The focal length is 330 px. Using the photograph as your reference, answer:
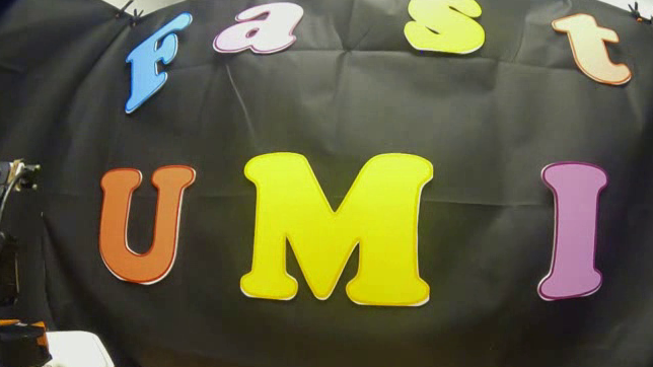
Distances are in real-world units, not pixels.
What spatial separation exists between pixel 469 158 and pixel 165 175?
25.94 inches

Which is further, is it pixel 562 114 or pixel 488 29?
pixel 488 29

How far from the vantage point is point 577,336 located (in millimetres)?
453

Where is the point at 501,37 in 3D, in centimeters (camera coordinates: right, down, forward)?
(39.7, -44.3, 65.8)

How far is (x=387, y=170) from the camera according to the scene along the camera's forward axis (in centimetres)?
60.3

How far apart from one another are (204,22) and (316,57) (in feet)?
1.368

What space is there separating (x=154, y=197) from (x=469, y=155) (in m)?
0.694

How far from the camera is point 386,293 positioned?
553mm

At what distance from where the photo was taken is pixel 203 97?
2.380ft

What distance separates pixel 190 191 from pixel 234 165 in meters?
0.120

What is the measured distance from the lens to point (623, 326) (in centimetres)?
41.8

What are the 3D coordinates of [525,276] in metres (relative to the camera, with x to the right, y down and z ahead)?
(0.369, 0.190, 0.501)

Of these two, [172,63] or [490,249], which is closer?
[490,249]

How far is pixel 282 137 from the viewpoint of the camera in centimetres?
67.2

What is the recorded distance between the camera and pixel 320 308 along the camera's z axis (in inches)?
22.68

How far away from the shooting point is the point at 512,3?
2.256 ft

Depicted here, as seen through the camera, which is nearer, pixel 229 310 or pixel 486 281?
pixel 486 281

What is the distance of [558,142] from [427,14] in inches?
19.14

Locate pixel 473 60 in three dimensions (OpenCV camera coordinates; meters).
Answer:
(0.309, -0.336, 0.646)

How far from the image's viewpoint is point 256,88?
0.711 metres

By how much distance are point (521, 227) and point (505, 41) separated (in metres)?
0.531
